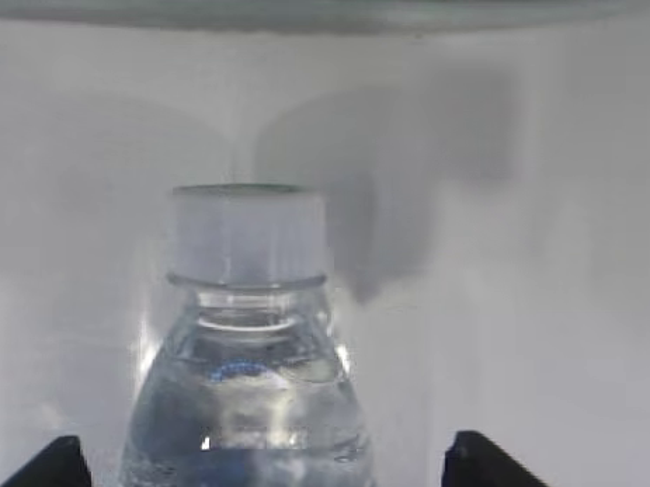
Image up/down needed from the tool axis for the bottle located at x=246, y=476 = Down.
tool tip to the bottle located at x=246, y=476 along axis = 1.0 cm.
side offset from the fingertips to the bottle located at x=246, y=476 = Left 0.3 cm.
